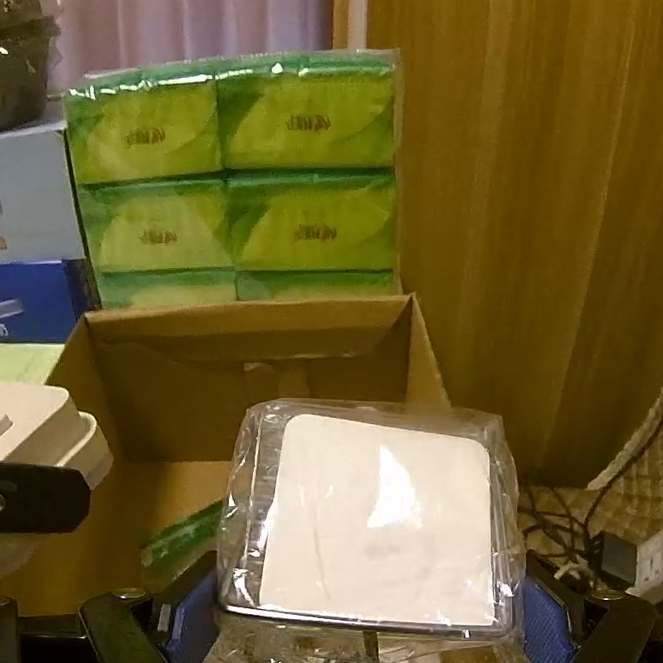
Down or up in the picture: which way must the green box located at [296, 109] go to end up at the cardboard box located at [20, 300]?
Down
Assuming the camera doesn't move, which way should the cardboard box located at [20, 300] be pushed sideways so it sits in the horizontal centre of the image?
Right
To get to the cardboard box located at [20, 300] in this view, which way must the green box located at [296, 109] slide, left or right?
Left
